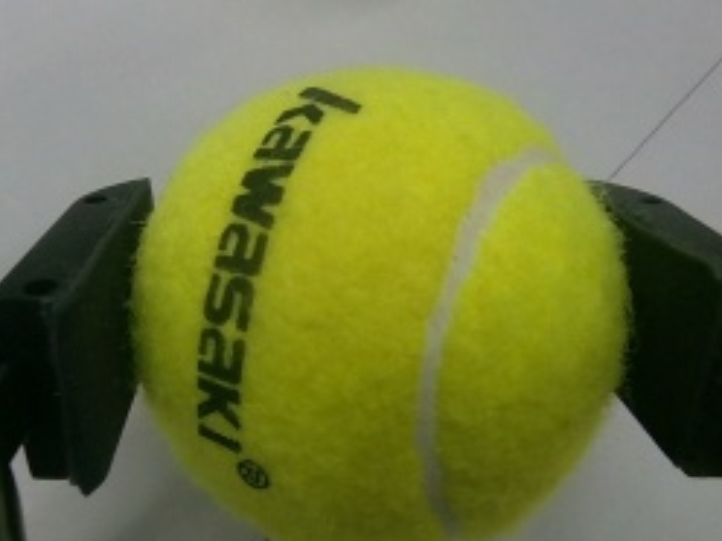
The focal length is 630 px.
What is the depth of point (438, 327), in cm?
6.6
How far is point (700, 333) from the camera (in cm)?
7.8
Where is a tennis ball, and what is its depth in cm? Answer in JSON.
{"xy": [379, 301], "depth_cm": 6.6}
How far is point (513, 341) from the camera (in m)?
0.068
